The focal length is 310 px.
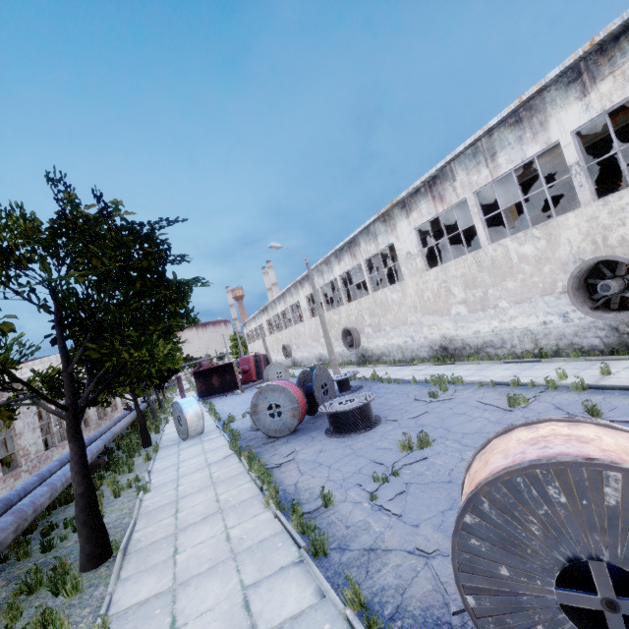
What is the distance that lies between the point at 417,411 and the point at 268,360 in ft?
88.0

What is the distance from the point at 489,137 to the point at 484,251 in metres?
4.84

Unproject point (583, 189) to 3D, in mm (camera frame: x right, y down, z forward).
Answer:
(9442, -4401, 11047)

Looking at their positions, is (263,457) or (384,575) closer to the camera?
(384,575)

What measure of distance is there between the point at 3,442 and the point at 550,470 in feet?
91.8

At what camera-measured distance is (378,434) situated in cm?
967

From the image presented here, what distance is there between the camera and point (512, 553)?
2.50 m

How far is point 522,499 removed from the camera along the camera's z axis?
244cm

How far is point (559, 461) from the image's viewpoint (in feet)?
7.51

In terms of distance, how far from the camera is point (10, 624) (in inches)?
211

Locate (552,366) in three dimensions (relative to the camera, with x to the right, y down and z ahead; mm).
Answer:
(9070, 1964, 11969)

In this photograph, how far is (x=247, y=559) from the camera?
5.45 metres

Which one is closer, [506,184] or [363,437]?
[363,437]

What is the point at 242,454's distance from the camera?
1037cm

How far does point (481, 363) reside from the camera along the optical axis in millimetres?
15477

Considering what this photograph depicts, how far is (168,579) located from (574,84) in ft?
57.8

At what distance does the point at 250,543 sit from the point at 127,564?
266 cm

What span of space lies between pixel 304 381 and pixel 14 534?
382 inches

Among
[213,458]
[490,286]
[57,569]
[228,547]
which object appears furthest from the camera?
[490,286]

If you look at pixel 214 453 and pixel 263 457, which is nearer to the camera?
pixel 263 457

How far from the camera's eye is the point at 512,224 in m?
16.2

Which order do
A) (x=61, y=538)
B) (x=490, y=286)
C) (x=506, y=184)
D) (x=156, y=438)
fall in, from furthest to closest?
(x=156, y=438), (x=506, y=184), (x=490, y=286), (x=61, y=538)

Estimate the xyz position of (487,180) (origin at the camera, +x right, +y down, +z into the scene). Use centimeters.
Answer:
(771, -597, 1398)
